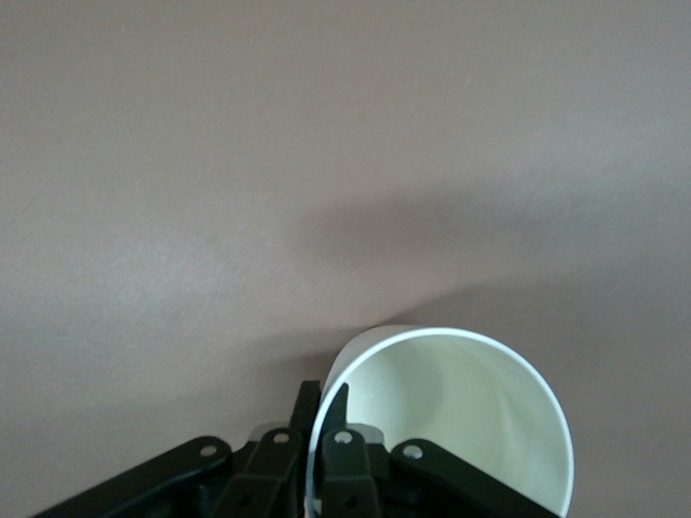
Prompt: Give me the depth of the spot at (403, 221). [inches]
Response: 7.9

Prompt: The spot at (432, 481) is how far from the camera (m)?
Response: 0.101

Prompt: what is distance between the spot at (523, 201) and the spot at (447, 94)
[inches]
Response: 2.5

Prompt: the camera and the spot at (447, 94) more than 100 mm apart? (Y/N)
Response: Y.

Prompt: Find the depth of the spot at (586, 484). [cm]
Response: 20.6

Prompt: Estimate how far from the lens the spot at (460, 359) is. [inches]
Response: 7.2

